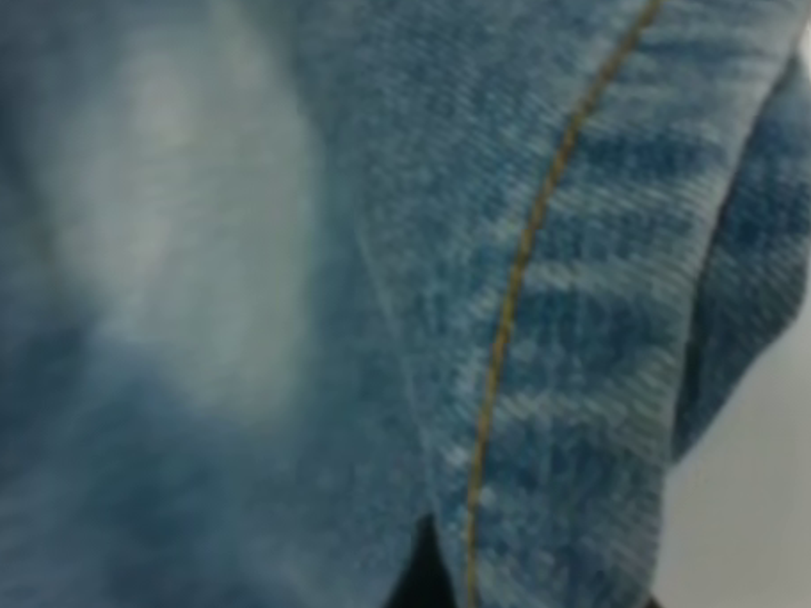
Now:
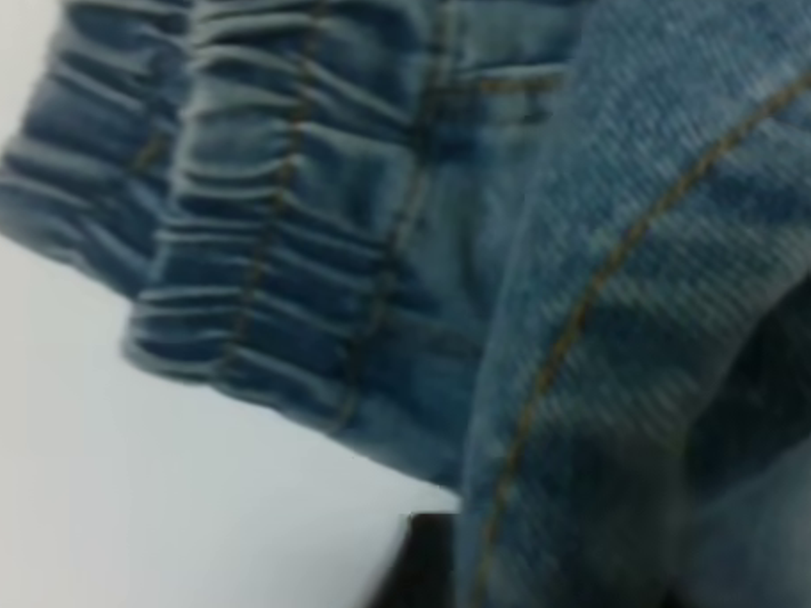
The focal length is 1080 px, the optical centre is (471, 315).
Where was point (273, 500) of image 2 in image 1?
out of view
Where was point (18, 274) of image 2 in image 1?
out of view
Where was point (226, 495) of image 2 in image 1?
out of view
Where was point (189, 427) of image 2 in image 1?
out of view
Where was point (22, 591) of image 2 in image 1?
out of view
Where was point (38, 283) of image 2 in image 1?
out of view
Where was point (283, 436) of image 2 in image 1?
out of view
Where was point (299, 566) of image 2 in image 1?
out of view
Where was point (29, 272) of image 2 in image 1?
out of view
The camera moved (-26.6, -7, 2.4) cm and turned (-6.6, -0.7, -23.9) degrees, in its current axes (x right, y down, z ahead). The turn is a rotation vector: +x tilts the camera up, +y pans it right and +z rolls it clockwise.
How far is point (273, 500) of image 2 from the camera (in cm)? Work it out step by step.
Match in image 1: out of view, so can't triangulate
Estimated depth: about 24.3 cm
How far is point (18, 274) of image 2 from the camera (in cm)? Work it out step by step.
Match in image 1: out of view, so can't triangulate
Estimated depth: about 21.6 cm
